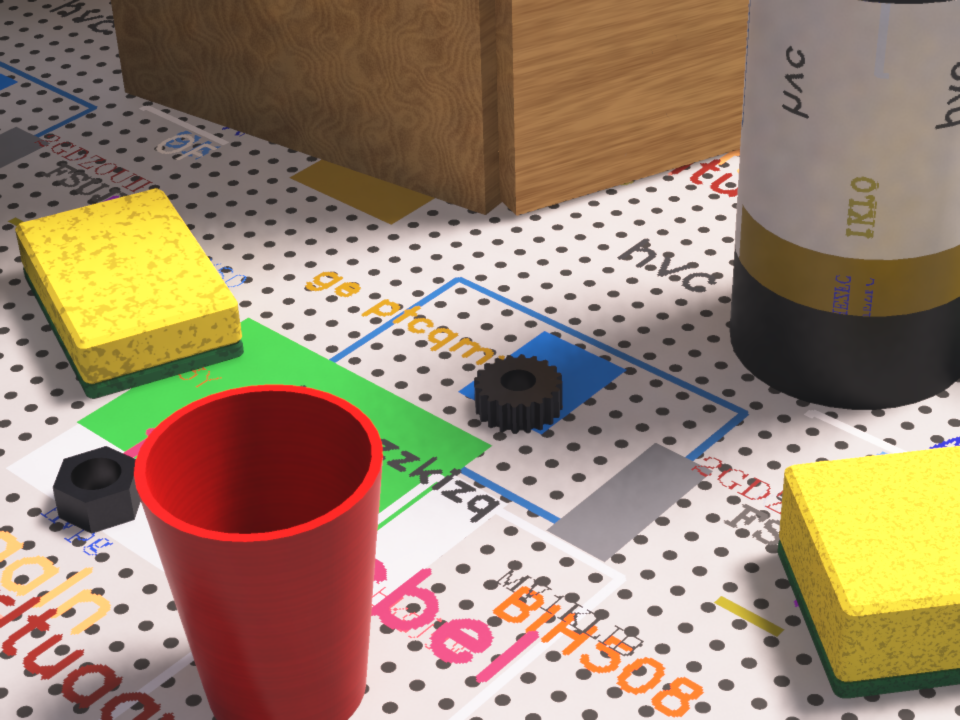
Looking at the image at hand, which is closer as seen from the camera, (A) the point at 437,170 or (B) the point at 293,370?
(B) the point at 293,370

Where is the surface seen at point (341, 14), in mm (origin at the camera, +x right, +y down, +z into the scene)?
(-56, -139, 769)

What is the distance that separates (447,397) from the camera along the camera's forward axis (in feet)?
2.237

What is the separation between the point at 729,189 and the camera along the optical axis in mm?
791

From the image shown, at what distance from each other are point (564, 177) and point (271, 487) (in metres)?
0.261

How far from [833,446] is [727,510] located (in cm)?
5.1

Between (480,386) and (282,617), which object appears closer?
(282,617)

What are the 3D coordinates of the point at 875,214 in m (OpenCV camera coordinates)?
(0.129, -0.047, 0.622)

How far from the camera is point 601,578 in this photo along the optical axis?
60.3 centimetres

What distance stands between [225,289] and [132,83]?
20.9cm

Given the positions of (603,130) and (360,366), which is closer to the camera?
(360,366)

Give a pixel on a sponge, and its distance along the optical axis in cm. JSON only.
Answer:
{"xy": [129, 292], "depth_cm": 69.7}

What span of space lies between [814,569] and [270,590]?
166 millimetres

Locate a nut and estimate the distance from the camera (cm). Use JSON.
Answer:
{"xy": [97, 489], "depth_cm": 62.5}

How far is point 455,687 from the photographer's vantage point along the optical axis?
0.567 metres

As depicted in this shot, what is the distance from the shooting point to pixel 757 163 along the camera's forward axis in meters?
0.641

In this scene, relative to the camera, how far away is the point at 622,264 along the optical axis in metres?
0.748

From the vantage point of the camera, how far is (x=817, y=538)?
0.563 m

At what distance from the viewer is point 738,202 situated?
670 mm
